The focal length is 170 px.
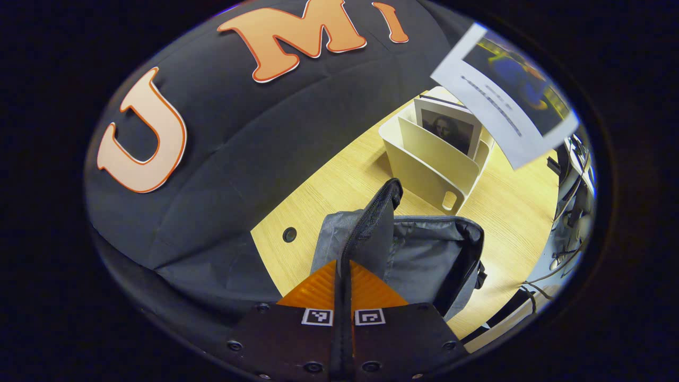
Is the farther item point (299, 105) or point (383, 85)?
point (383, 85)

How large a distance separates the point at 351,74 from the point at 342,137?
27.0cm

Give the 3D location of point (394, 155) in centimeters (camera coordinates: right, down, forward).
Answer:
(13.5, -10.4, 38.4)

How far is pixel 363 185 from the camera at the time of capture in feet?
1.754

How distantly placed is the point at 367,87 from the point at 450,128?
0.357 m

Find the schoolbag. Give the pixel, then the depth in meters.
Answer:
(424, 254), 0.328 meters

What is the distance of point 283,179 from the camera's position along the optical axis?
54.9cm

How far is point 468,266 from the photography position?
0.848ft

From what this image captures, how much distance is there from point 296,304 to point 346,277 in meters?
0.046

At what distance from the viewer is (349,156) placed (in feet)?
2.059

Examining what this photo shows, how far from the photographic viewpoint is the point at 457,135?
0.291m

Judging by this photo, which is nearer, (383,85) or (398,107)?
(383,85)

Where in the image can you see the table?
(509, 212)

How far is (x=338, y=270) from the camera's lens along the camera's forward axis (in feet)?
0.395

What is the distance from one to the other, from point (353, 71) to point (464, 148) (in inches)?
16.34

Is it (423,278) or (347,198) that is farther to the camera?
(347,198)

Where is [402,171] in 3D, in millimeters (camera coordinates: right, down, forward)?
(166, -66, 414)

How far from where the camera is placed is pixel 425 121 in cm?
34.6

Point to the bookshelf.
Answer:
[429,164]

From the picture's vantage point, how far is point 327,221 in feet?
1.533
